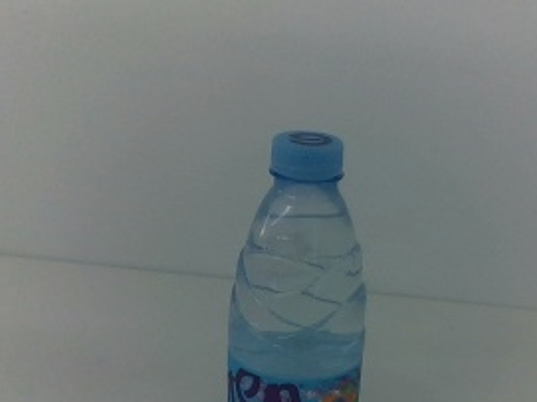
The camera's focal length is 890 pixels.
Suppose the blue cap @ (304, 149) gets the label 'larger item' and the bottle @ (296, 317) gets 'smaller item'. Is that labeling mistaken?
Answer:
yes
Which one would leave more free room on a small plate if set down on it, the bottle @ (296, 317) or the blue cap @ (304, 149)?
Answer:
the blue cap
